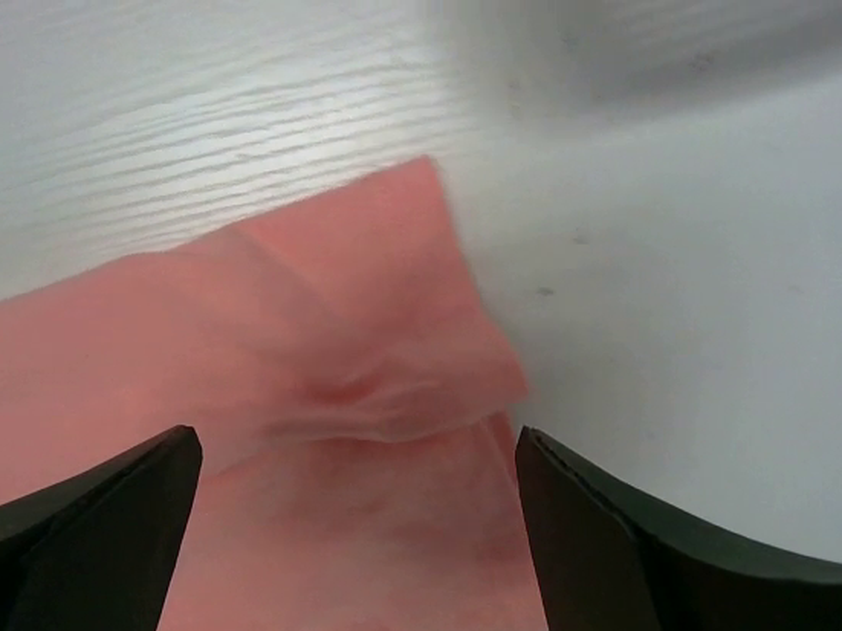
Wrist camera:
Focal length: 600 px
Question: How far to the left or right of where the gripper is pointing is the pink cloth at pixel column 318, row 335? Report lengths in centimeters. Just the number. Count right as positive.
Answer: -1.8

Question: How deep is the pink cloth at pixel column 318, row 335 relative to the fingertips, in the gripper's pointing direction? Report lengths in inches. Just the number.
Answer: 2.8

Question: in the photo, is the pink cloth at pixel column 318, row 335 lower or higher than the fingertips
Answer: higher

